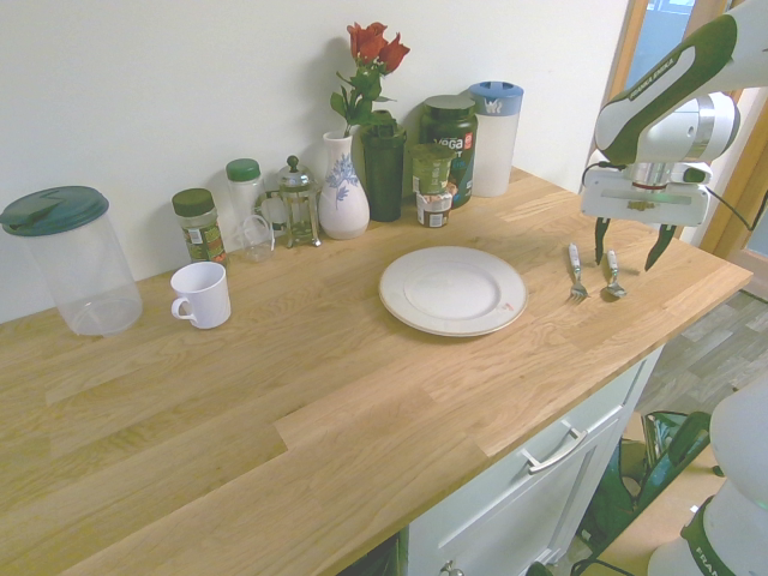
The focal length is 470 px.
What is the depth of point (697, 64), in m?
0.502
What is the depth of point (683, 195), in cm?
78.4
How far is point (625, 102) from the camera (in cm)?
62.8
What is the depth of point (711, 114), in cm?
62.6
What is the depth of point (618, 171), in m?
0.809
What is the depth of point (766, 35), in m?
0.449
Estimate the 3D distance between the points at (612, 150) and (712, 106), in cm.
13.0
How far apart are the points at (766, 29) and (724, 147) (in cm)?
22.5
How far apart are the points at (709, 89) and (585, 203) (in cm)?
33.0
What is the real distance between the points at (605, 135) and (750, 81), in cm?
19.2
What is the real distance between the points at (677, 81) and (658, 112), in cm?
5.0
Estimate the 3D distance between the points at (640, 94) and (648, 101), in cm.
2.2
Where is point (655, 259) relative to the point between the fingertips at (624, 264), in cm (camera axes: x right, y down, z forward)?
3.9, -0.7, -3.4
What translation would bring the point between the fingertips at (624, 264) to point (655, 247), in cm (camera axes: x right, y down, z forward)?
3.3, -2.8, -4.5
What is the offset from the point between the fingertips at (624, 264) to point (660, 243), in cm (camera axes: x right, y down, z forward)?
3.8, -3.6, -5.2
